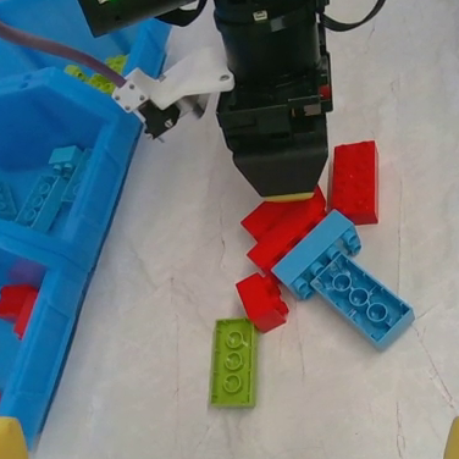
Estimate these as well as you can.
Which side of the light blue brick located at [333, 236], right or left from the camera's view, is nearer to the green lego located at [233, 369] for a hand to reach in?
Left
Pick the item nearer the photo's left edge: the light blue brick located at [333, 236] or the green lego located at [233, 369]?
The green lego
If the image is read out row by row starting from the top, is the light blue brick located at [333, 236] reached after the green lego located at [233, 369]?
No
